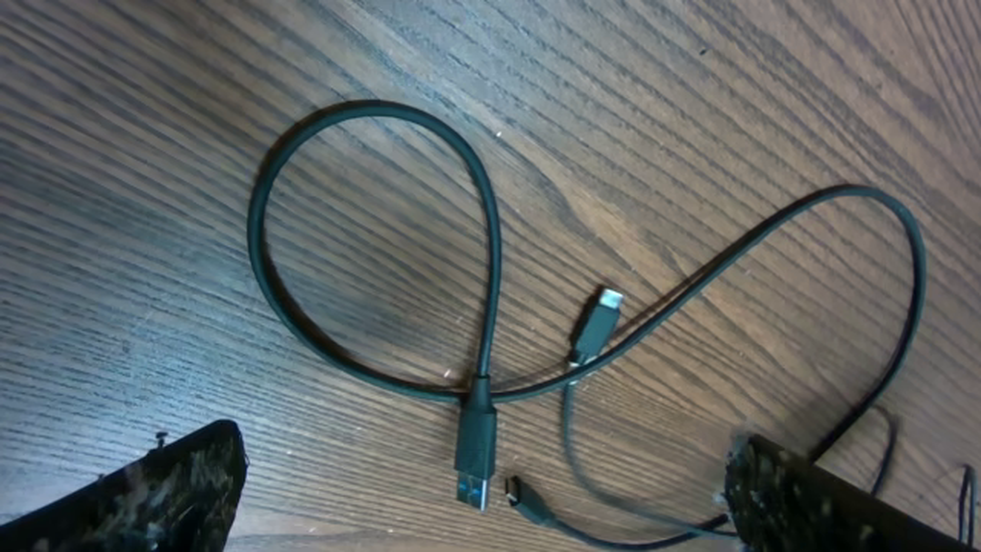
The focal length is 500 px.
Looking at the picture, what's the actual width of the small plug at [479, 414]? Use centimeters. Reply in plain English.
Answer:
1.5 cm or so.
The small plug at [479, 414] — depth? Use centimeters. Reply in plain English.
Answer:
I'd say 18.9 cm.
